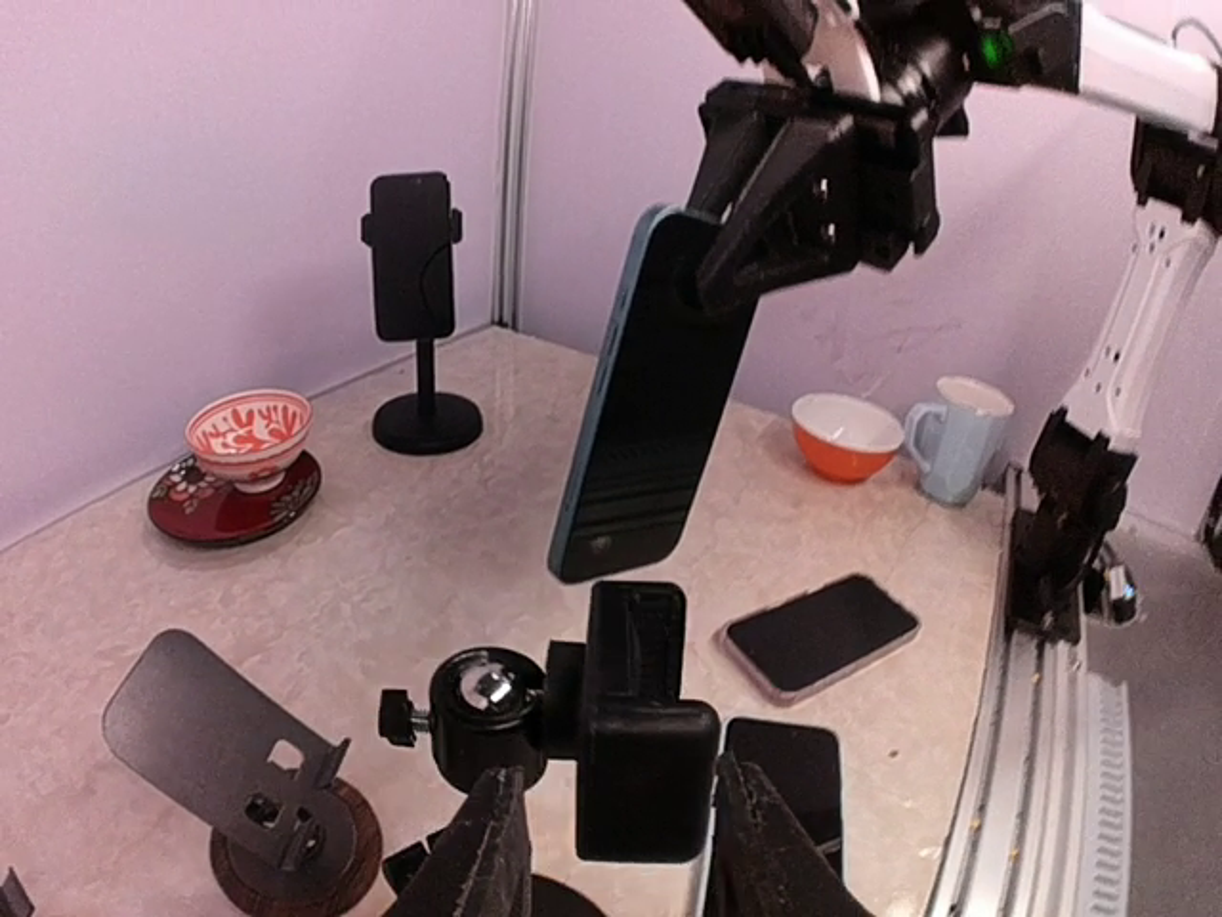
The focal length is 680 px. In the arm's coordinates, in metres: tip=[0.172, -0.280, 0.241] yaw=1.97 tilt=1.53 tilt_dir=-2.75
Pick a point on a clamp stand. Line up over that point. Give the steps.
Clamp stand: pixel (294, 849)
Where the gripper would land: (614, 832)
Error right in the image ~ -0.116 m
Error up in the image ~ 0.061 m (measured parallel to the ground, though from here the point appears below the landing spot)
Image right, in the arm's axes = (cos(yaw), sin(yaw)) = (cos(1.97), sin(1.97)) = (-0.389, 0.921)
Image up, in the arm's axes = (-sin(yaw), cos(yaw)) = (-0.921, -0.389)
Move = error right * image right + error up * image up = -0.116 * (-0.389, 0.921) + 0.061 * (-0.921, -0.389) = (-0.011, -0.131) m
Target = tip + move = (0.172, -0.280) + (-0.011, -0.131) = (0.161, -0.411) m
Length of the move = sqrt((-0.011)**2 + (-0.131)**2) = 0.131 m
Lined up already (within 0.02 m)? 0.131 >= 0.02, so no
